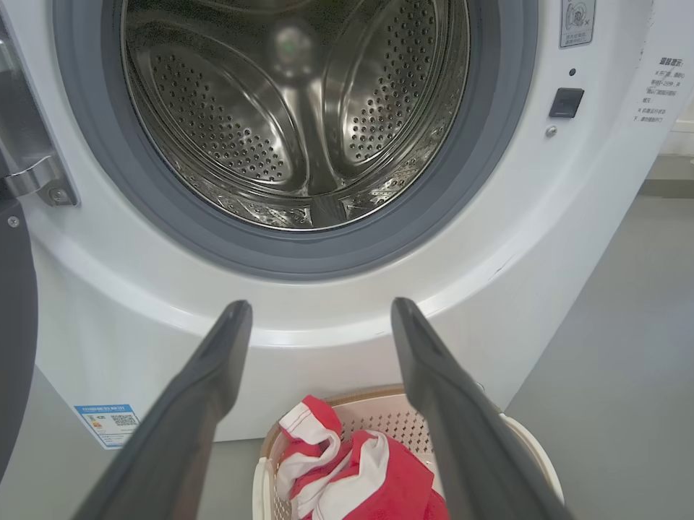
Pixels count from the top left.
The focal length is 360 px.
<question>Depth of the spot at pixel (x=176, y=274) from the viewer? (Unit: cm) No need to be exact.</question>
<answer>About 33 centimeters.</answer>
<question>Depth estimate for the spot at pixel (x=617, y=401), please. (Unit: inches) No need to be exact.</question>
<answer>I'd say 24 inches.</answer>
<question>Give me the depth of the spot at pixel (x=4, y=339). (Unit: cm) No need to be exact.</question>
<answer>It's about 22 centimeters away.</answer>
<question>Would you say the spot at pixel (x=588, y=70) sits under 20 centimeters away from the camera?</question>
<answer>No.</answer>
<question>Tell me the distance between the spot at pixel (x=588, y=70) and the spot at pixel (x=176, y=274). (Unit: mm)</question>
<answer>It comes to 381 millimeters.</answer>
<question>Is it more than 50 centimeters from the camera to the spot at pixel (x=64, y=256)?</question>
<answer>No.</answer>
